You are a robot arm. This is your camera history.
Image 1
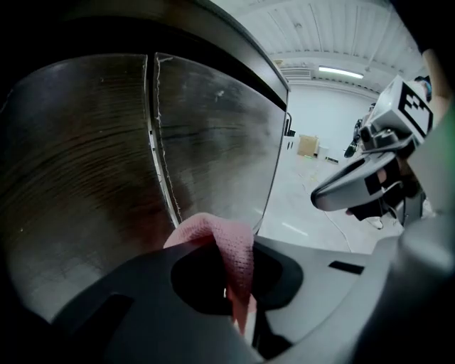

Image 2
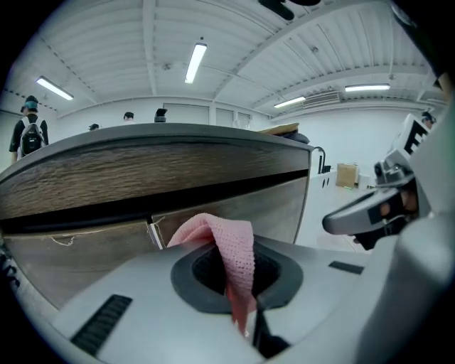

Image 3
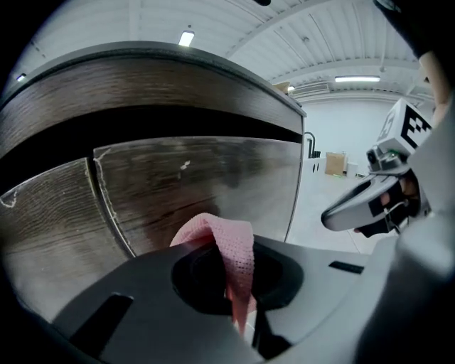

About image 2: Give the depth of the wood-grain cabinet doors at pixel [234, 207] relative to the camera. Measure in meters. Approximately 0.153 m
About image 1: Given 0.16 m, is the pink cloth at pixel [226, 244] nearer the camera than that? Yep
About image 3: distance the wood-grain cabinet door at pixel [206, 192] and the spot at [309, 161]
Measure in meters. Approximately 1.114 m
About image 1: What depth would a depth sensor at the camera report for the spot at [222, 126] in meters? Approximately 0.123 m
